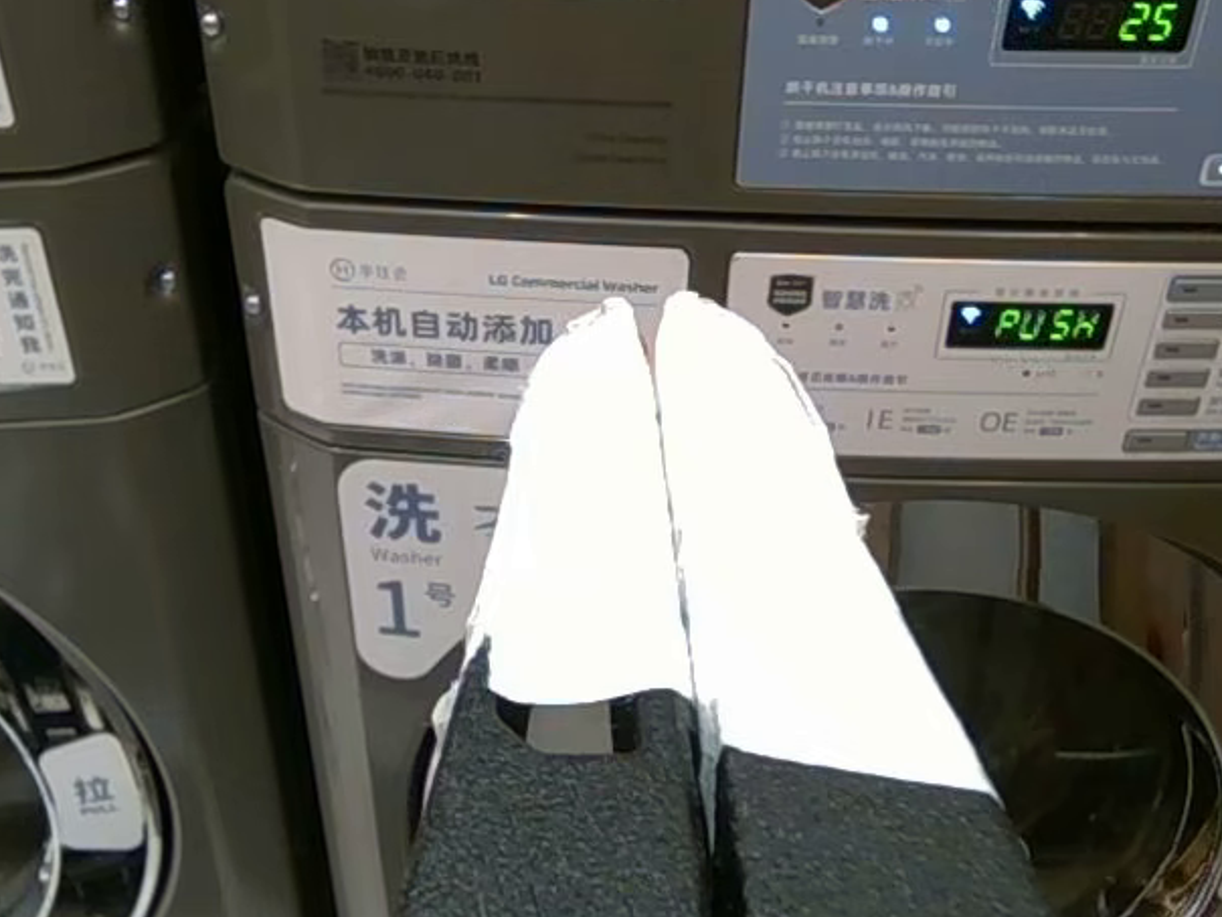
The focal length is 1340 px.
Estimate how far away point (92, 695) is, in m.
0.781
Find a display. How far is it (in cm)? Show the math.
Location: (1053, 19)
Opposite edges: (1006, 19), (1192, 22)
Span in the image = √((1192 - 1006)² + (22 - 19)²) = 186 px
True span ≈ 7.0 cm
Distance = focal length × true span / span in the image = 1340 × 7.0 / 186 = 50.4 cm
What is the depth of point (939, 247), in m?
0.559
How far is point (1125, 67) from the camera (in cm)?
51.1
